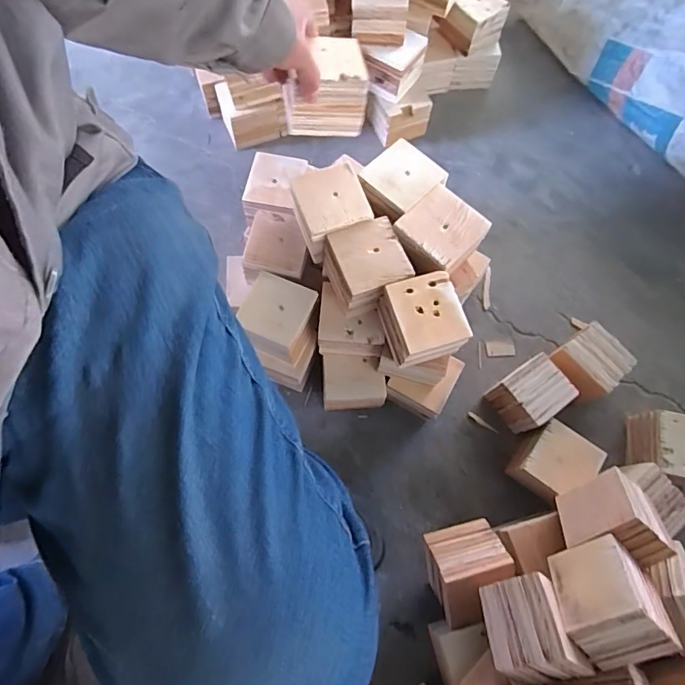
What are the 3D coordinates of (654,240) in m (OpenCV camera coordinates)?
(0.599, -0.195, 0.889)

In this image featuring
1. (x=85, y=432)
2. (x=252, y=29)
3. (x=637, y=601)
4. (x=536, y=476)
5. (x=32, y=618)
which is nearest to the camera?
(x=85, y=432)

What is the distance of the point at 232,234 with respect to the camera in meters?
0.840

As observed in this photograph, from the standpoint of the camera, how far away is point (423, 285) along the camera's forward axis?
56.7cm

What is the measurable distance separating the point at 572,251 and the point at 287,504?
2.695 feet

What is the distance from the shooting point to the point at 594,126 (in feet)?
3.240

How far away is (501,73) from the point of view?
1042 millimetres

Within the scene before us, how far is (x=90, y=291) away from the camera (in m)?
0.276

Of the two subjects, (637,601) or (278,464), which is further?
(637,601)

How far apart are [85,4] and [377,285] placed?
372 mm

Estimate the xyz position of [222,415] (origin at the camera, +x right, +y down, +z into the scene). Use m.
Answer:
(-0.068, 0.041, 0.262)

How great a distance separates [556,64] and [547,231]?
0.437 meters

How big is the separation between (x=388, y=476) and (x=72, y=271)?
22.30 inches

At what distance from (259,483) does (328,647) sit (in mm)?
83

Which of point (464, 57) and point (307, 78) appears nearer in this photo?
point (307, 78)

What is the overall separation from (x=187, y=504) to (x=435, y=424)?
560 mm

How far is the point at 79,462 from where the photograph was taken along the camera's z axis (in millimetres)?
254

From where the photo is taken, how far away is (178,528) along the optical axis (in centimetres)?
22.4

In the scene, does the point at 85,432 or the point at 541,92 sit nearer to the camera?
the point at 85,432

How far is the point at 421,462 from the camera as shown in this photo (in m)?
0.726

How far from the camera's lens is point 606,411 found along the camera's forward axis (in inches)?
30.05

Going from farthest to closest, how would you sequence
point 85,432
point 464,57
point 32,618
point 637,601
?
point 464,57 → point 32,618 → point 637,601 → point 85,432

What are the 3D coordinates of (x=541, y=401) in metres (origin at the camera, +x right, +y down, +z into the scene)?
(0.287, 0.085, 0.668)
